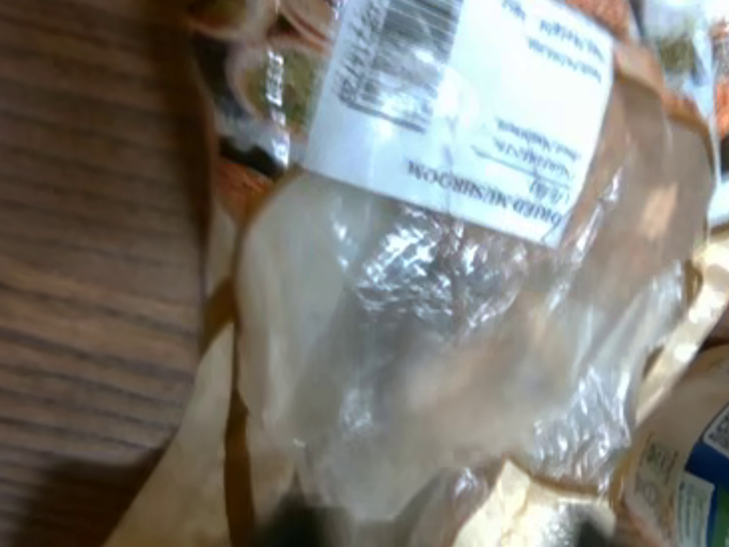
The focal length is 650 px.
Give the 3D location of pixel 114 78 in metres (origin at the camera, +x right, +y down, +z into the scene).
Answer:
(-0.047, -0.037, 0.131)

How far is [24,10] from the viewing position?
12.6cm

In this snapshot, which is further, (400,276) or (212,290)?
(212,290)

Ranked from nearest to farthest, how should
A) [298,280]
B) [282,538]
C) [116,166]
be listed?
[282,538], [298,280], [116,166]

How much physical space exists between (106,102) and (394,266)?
0.069 meters

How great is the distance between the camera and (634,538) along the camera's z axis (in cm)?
18.1

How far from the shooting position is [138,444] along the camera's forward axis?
0.476ft

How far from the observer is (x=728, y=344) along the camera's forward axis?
0.176 meters

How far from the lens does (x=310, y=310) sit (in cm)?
10.4

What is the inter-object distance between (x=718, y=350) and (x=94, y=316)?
15.7cm

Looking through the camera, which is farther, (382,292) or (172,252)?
(172,252)

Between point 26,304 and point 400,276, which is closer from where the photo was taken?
point 400,276

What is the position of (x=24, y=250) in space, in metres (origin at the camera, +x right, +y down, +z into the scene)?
(-0.065, -0.004, 0.133)

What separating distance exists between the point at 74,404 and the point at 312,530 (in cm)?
7.8

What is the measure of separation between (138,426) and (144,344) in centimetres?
1.8

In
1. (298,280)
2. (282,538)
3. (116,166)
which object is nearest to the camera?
(282,538)

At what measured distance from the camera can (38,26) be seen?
127mm

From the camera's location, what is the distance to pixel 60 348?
138 mm

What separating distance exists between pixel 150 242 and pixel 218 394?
1.36 inches

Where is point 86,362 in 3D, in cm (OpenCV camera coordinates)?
(-5.7, 1.8, 14.0)

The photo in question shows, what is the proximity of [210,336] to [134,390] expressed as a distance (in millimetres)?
19

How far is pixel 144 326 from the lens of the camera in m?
0.141

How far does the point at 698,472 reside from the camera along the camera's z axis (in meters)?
0.140
